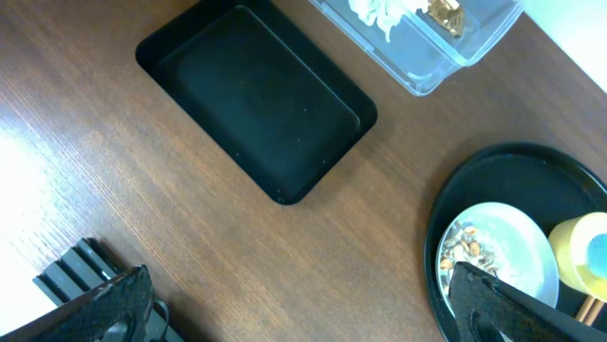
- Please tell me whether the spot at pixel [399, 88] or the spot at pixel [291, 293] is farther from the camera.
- The spot at pixel [399, 88].
